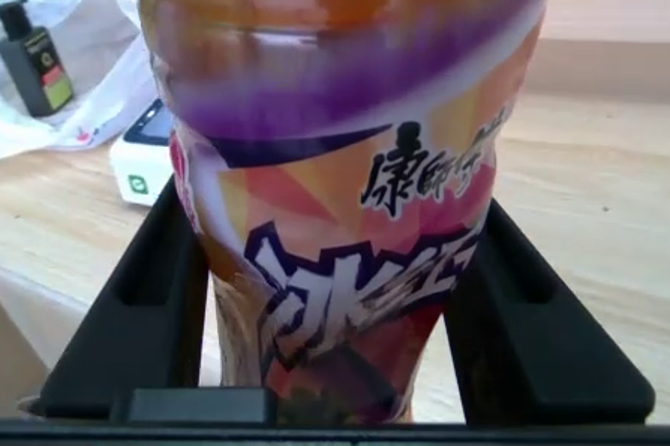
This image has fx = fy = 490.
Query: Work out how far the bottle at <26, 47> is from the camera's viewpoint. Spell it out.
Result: Five hundred fifty-nine millimetres
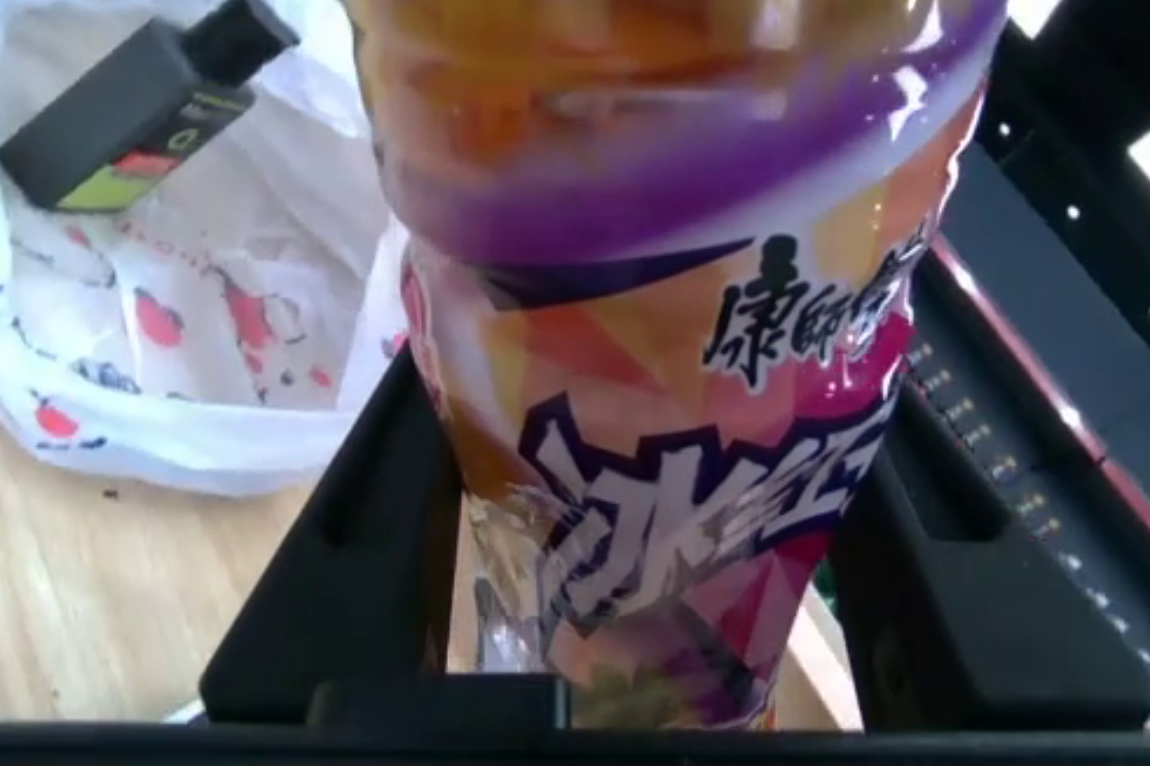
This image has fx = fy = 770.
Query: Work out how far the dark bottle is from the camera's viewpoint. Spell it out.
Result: Three hundred thirteen millimetres
